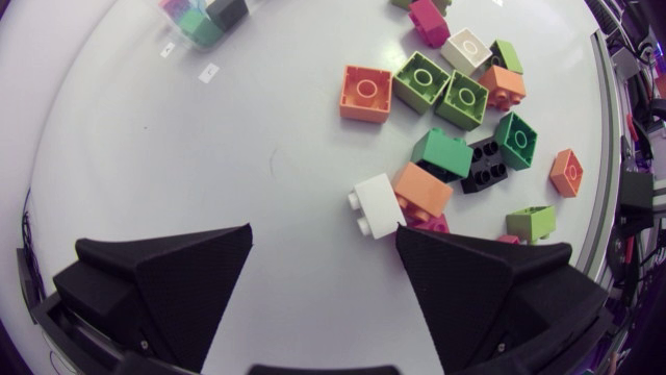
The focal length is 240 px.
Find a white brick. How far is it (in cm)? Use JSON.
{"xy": [377, 208], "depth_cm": 12.2}
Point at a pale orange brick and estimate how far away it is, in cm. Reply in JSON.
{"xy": [423, 190], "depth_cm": 12.1}
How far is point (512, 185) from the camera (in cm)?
14.4
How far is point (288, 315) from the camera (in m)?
0.15
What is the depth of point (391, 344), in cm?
13.5
